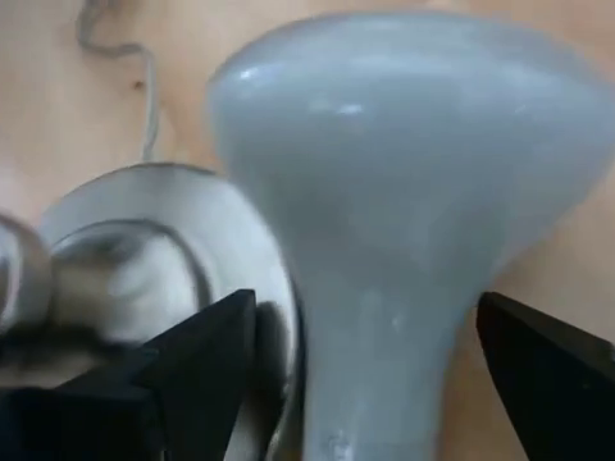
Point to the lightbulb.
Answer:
[411, 206]

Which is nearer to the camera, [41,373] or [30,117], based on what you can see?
[41,373]

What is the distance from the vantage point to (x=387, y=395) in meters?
0.103

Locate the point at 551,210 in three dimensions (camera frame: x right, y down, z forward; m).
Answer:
(0.078, -0.006, 0.127)

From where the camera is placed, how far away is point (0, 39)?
0.294m

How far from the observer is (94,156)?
215 mm

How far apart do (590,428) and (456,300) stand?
51 mm

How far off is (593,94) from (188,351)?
146 millimetres

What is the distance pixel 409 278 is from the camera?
4.38 inches

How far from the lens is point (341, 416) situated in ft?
0.339

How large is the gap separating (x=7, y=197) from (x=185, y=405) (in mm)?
213

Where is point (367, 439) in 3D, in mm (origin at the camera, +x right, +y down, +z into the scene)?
(15, 52, 101)

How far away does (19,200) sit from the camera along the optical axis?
8.55 inches

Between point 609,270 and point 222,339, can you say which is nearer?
point 222,339

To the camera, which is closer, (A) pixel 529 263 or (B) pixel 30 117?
(A) pixel 529 263

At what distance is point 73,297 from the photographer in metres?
0.112

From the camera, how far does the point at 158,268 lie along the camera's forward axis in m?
0.125

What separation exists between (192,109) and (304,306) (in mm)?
129
